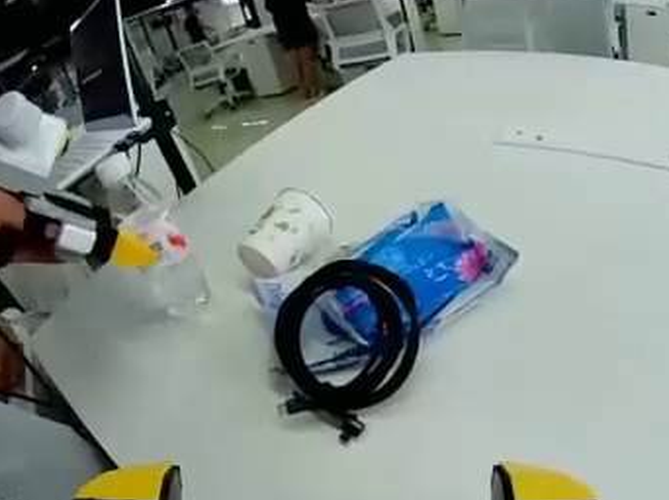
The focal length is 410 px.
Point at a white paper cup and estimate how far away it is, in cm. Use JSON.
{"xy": [294, 227], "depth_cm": 39.3}
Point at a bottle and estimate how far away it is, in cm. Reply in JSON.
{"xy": [137, 208], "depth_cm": 35.9}
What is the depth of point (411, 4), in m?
3.463
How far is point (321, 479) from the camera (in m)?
0.248
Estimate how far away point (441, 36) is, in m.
4.701
